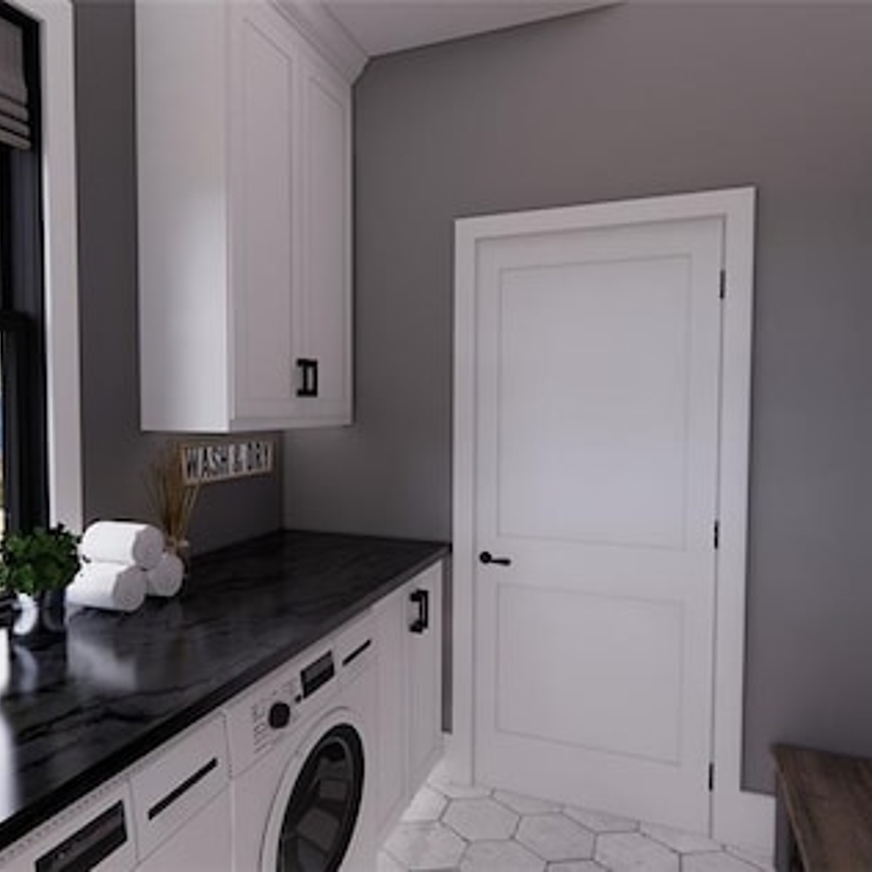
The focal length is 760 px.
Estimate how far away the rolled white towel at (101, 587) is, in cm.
178.5
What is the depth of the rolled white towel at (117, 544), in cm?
182.9
